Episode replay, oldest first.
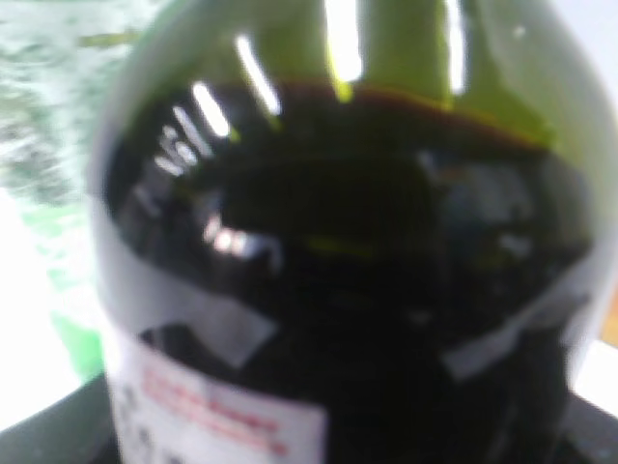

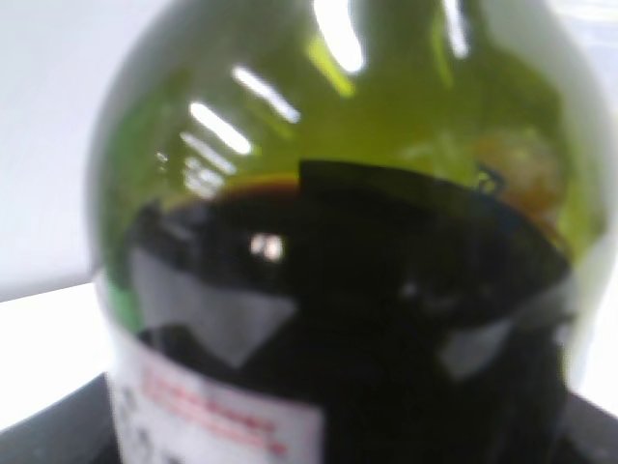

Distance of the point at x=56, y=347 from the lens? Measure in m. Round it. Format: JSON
{"answer_m": 0.21}

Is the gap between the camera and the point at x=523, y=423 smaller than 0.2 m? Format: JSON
{"answer": true}

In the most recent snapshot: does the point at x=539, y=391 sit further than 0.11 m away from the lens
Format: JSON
{"answer": false}

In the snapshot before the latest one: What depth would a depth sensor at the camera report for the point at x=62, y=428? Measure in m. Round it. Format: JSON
{"answer_m": 0.07}

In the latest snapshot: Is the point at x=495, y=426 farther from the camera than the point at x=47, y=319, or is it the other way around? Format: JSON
{"answer": "point at x=47, y=319"}

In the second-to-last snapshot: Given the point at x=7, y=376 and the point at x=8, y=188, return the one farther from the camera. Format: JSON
{"answer": "point at x=7, y=376"}

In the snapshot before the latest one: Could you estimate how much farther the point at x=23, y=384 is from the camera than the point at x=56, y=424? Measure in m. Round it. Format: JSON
{"answer_m": 0.10}

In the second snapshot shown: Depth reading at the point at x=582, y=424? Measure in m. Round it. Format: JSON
{"answer_m": 0.07}

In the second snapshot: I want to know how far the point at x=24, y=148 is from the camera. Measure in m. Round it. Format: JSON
{"answer_m": 0.24}

